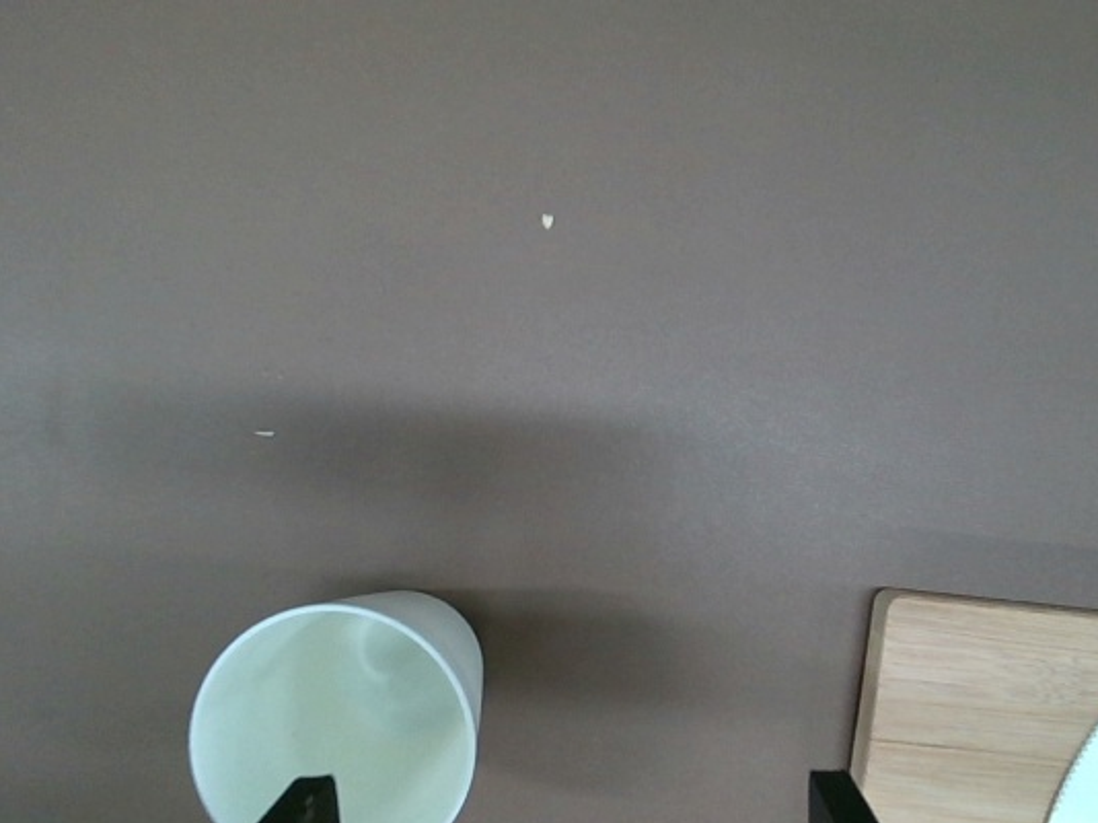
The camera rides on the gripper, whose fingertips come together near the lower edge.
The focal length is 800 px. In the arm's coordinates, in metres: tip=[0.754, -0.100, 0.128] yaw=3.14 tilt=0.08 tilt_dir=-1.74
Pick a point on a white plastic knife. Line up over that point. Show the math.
White plastic knife: pixel (1096, 793)
Where the gripper would land: (588, 648)
Offset right in the image ≈ 0.181 m
Offset up in the image ≈ -0.053 m
Image right, in the arm's axes = (cos(yaw), sin(yaw)) = (cos(3.14), sin(3.14)) = (-1.000, 0.002)
Image up, in the arm's axes = (-sin(yaw), cos(yaw)) = (-0.002, -1.000)
Move = offset right × image right + offset up × image up = 0.181 × (-1.000, 0.002) + (-0.053) × (-0.002, -1.000) = (-0.181, 0.053) m
Target = tip + move = (0.754, -0.100) + (-0.181, 0.053) = (0.573, -0.047) m
Distance to move = √((-0.181)² + 0.053²) = 0.189 m
Lined up before moving (within 0.02 m)? 0.189 ≥ 0.02, so no
